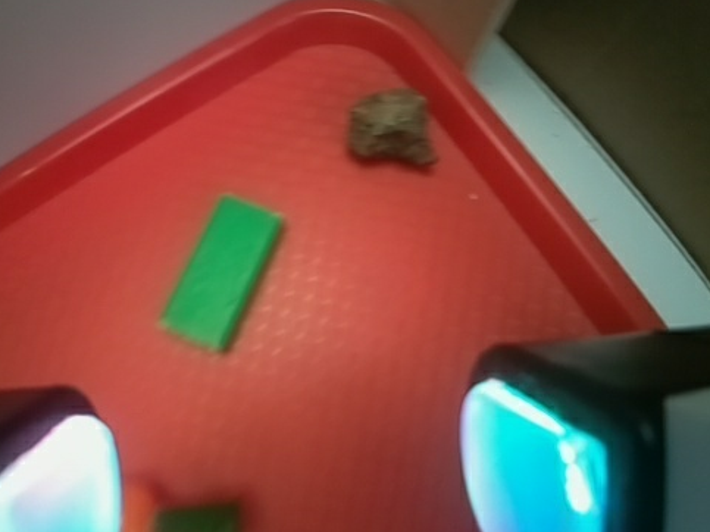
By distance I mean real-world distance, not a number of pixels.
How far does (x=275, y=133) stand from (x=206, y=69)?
0.141 feet

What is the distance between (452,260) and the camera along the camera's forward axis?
0.22 meters

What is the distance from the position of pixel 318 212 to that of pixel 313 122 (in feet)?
0.14

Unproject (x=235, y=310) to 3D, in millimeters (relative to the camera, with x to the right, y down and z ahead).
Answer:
(-47, 18, 192)

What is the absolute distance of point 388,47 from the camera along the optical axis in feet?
0.74

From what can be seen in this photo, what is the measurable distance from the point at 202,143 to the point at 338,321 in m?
0.10

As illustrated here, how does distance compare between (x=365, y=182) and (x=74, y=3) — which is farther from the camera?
(x=365, y=182)

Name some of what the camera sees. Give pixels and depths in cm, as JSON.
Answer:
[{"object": "green block", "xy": [221, 272], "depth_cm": 19.4}, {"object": "rock", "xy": [390, 130], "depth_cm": 19.7}]

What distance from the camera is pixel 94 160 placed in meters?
0.21

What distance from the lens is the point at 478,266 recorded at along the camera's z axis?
0.22 meters

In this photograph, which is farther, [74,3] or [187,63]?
[187,63]

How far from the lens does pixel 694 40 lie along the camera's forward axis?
16.9 centimetres

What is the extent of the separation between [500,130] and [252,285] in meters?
0.12

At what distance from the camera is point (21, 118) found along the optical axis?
0.602 feet

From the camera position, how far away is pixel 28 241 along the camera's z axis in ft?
0.67

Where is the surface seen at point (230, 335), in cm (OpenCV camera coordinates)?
(-5.1, 2.9, 19.5)

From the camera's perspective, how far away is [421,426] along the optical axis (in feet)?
0.66
